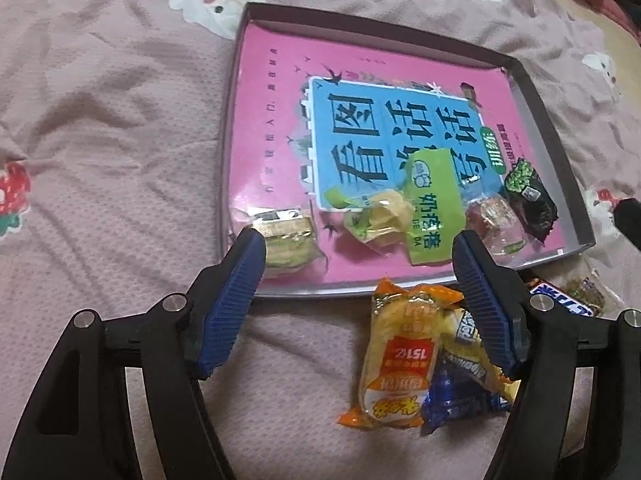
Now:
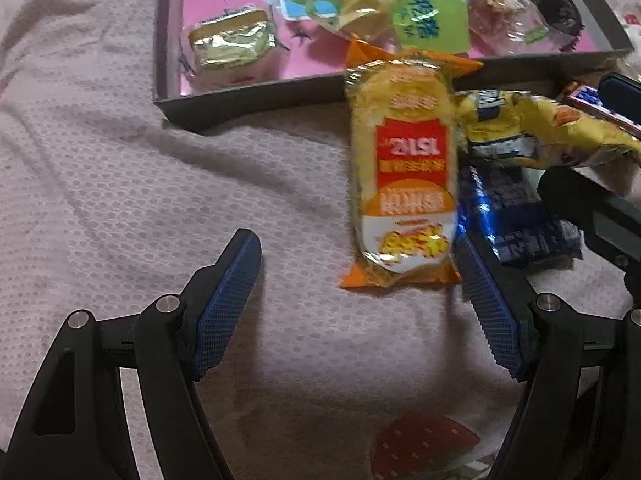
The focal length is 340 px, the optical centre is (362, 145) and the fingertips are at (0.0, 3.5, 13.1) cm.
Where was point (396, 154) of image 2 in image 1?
[398, 357]
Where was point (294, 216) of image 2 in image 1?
[313, 375]
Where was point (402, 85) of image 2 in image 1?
[411, 318]
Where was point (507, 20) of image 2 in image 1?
[494, 236]
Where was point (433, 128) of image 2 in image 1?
[425, 343]
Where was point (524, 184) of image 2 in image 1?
[474, 376]
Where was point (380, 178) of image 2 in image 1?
[383, 369]
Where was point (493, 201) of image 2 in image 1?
[454, 379]
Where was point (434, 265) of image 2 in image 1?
[407, 418]
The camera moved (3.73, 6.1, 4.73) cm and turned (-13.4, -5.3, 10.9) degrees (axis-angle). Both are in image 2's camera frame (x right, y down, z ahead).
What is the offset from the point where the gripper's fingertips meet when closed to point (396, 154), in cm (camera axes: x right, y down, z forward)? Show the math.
Same point in image 1: (398, 357)
Lens distortion: too large to triangulate
Estimated depth ≈ 11.7 cm
Right of the camera = (x − centre x) × depth ÷ focal length = (396 − 362) × 11.7 ÷ 340 = 1.2 cm
Down from the camera = (y − centre y) × depth ÷ focal length = (154 − 145) × 11.7 ÷ 340 = 0.3 cm
From the fingertips = (right, down, depth) − fingertips = (1.2, 0.3, 11.7) − (0.0, 3.5, 13.1) = (1.2, -3.2, -1.4) cm
Between the fingers? no
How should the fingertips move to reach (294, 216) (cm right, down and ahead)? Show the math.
Same point in image 1: (313, 375)
Lens distortion: significant, but it mostly cancels in the depth
Without the rotation = (313, 375) rotated by (13.4, 5.3, -10.9) degrees = (381, 275)
Shift in x = 381 − 294 = 87 px
Pixels from centre = 381 − 362 = 19 px
Depth = (focal length × move right − pixels from centre × move ahead) ÷ shift = (340 × 3.73 − 19 × 4.73) ÷ 87 = (1268.2 − 89.87) ÷ 87 = 1178.33 ÷ 87 = 13.5 cm
Right of the camera = (x − centre x) × depth ÷ focal length = (294 − 362) × 13.5 ÷ 340 = -2.7 cm
Down from the camera = (y − centre y) × depth ÷ focal length = (216 − 145) × 13.5 ÷ 340 = 2.8 cm
From the fingertips = (right, down, depth) − fingertips = (-2.7, 2.8, 13.5) − (0.0, 3.5, 13.1) = (-2.7, -0.7, 0.4) cm
Between the fingers? maybe
